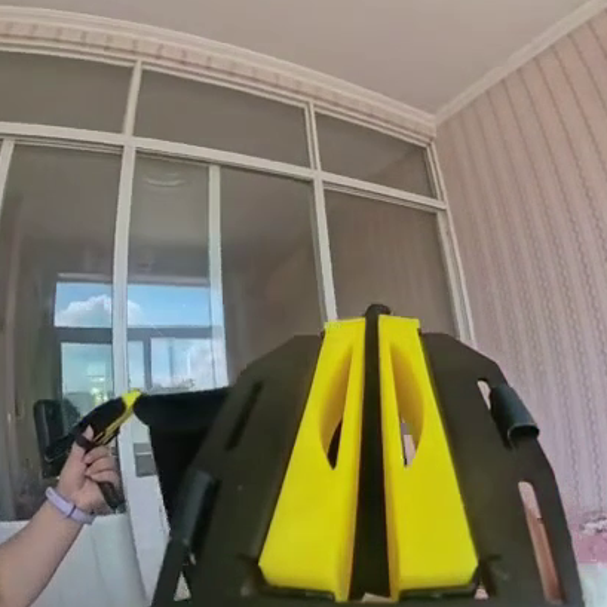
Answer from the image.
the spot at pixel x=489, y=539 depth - 0.06 m.
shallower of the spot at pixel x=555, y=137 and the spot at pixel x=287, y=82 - The spot at pixel x=555, y=137.
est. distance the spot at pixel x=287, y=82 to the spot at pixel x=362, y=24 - 0.59 m.
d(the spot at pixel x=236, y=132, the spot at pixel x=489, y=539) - 2.45 m.
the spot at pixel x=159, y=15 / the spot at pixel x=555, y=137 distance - 2.36 m.
